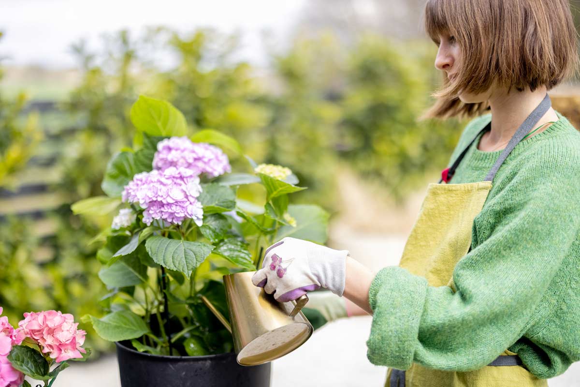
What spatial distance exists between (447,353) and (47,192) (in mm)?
2076

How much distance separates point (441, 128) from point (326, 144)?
3.30 ft

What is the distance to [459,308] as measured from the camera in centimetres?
79

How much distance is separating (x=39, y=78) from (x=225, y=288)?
1.99 meters

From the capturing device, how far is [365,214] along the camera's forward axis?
4.20 meters

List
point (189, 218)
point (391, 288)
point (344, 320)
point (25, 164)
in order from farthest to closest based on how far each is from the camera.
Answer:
point (344, 320) > point (25, 164) > point (189, 218) > point (391, 288)

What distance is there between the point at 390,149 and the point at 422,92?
0.47 meters

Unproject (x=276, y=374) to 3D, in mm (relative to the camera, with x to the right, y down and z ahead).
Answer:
(-55, 718, 2018)

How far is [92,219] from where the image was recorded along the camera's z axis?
87.5 inches

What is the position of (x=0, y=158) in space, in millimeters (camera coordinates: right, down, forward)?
(-1135, -136, 1992)

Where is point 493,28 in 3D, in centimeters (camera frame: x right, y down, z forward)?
(36, -29, 91)

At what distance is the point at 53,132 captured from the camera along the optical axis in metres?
2.30

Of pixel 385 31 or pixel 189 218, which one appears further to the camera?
pixel 385 31

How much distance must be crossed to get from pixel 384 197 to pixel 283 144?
1.10m

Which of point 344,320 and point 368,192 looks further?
point 368,192

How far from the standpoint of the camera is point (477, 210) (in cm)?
94

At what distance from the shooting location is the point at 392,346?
0.79 m

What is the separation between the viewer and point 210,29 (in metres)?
2.46

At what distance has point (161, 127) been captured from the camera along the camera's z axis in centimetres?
120

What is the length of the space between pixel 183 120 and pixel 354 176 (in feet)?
9.23

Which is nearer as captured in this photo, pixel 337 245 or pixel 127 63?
pixel 127 63

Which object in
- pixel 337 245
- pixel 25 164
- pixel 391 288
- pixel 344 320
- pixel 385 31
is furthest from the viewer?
pixel 385 31

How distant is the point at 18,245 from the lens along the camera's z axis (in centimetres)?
211
